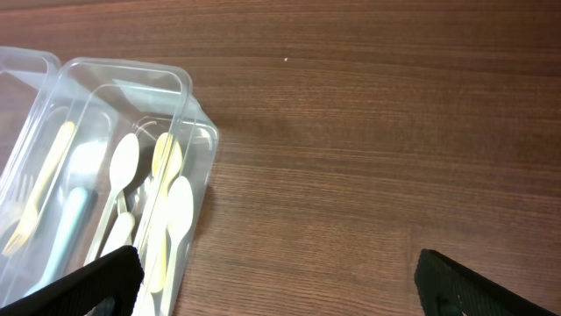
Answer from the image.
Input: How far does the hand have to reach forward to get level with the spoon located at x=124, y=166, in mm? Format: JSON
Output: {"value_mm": 199}
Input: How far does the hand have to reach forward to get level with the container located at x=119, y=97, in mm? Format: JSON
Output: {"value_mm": 223}
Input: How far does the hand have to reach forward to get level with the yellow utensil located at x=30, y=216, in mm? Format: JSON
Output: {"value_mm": 170}
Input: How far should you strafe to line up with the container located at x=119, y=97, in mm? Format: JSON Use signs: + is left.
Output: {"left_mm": 168}
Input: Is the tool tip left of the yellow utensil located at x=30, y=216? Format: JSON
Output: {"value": false}
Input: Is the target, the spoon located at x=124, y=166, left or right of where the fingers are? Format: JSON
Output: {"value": "left"}
